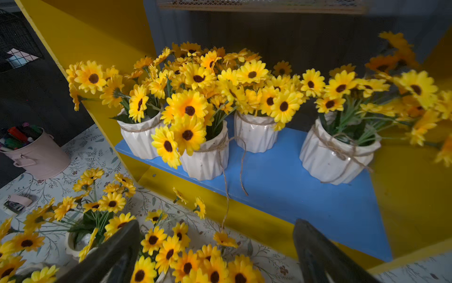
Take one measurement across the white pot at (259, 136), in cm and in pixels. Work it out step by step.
Physical size ~ 8.5 cm
Edge pixels: (234, 130), (277, 137)
Size in pixels = sqrt((277 - 234)**2 + (137 - 130)**2) = 44 px
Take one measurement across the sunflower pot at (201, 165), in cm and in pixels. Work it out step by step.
Physical size ~ 9.0 cm
Edge pixels: (188, 174), (228, 142)
Size in pixels = sqrt((228 - 188)**2 + (174 - 142)**2) = 51 px
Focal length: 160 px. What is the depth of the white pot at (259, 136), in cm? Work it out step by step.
Distance from the camera = focal length * physical size / size in pixels = 160 * 8.5 / 44 = 30.9 cm
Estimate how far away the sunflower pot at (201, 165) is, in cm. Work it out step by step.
Distance from the camera = focal length * physical size / size in pixels = 160 * 9.0 / 51 = 28.2 cm
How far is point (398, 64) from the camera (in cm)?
21.9
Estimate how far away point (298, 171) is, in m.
0.294
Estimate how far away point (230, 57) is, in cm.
25.1
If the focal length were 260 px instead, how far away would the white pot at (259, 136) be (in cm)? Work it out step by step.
Distance from the camera = focal length * physical size / size in pixels = 260 * 8.5 / 44 = 50.2 cm
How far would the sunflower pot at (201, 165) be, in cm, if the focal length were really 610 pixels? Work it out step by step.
Distance from the camera = focal length * physical size / size in pixels = 610 * 9.0 / 51 = 107.6 cm
